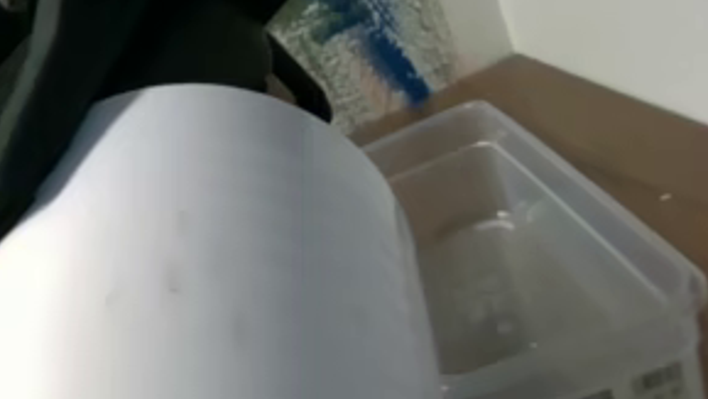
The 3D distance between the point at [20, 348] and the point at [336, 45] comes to 0.909 metres.
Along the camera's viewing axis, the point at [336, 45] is 0.967 metres out.
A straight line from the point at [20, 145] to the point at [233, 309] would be 0.041 metres long.
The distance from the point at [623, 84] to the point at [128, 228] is 0.779 metres.
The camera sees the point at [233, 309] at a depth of 0.083 metres.
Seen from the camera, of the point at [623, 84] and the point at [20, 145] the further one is the point at [623, 84].
